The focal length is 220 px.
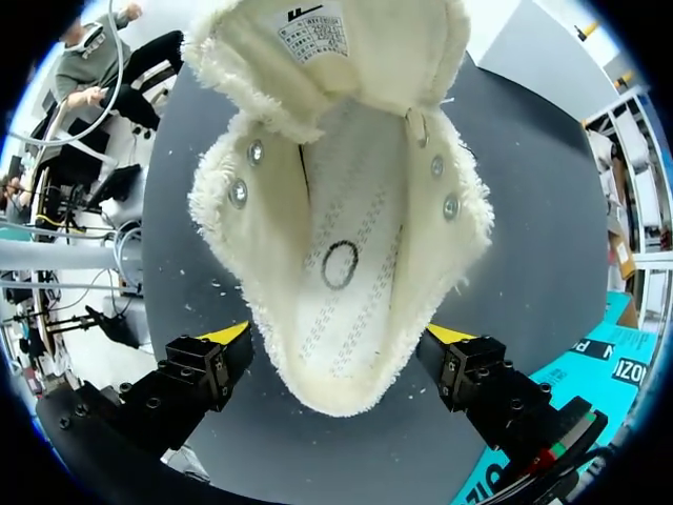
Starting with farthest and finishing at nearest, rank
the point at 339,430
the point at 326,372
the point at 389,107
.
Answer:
the point at 339,430, the point at 326,372, the point at 389,107

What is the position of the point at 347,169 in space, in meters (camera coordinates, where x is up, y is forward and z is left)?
(0.059, 0.157, -0.007)

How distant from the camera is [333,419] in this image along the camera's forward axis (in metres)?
0.151

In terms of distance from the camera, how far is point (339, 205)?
15.0 cm

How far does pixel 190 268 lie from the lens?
15.5 centimetres

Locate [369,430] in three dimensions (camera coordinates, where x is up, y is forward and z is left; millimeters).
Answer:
(-163, 150, -28)

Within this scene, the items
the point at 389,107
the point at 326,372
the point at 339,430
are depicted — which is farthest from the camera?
the point at 339,430

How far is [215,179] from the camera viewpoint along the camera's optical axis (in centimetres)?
5.5

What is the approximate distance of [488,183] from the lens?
0.520 ft

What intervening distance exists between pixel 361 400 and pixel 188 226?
0.599 ft

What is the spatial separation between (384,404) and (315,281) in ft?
0.399

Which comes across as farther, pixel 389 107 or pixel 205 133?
pixel 205 133

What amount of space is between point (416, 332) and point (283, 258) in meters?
0.075

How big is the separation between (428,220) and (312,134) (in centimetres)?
6.2

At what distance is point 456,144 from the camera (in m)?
0.062

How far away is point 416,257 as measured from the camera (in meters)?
0.094

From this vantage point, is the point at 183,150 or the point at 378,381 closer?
the point at 378,381

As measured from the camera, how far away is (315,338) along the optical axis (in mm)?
138

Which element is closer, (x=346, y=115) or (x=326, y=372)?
(x=326, y=372)

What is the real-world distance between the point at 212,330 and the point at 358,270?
128mm

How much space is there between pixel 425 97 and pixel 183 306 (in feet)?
0.720

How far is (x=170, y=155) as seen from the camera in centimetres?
16.0

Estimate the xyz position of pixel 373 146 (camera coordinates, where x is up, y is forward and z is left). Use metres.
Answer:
(0.079, 0.158, -0.027)
